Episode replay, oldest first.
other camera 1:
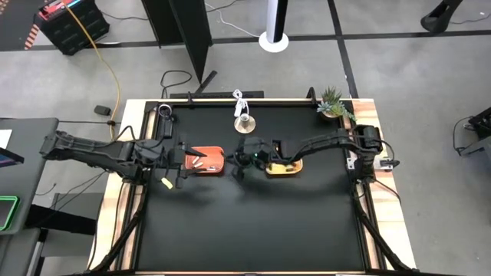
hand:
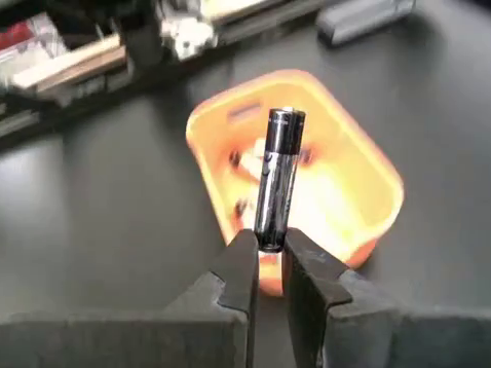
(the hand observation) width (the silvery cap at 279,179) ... 11 millimeters
